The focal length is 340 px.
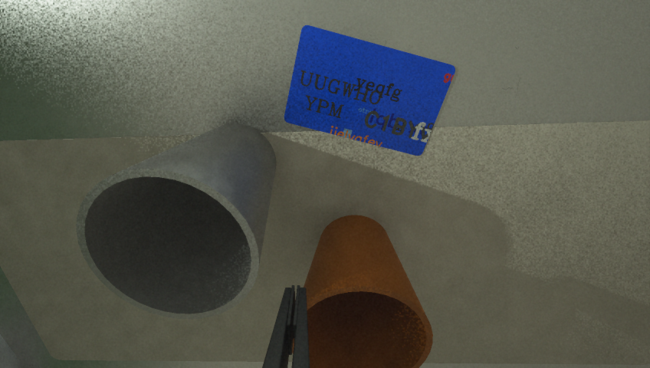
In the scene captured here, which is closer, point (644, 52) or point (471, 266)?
point (644, 52)

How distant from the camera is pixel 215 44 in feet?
0.604

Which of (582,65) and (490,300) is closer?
(582,65)

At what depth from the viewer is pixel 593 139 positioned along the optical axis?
197 mm

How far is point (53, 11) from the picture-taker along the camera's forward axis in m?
0.181

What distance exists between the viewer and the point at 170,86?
0.195 metres

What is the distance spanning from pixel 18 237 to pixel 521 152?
0.349 meters

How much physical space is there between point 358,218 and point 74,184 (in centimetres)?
19.0

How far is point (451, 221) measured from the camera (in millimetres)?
224

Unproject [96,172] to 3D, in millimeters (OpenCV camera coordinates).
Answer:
(-149, -8, 220)

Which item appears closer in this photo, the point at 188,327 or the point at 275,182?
the point at 275,182

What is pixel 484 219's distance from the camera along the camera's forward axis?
8.76 inches

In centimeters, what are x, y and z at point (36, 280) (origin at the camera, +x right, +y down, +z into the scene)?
(-22.5, 7.5, 26.2)

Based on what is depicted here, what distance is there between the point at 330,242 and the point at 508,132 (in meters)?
0.123

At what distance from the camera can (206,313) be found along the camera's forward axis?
13.9 centimetres

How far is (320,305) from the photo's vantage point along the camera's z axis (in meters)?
0.205

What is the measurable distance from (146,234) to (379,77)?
143 mm
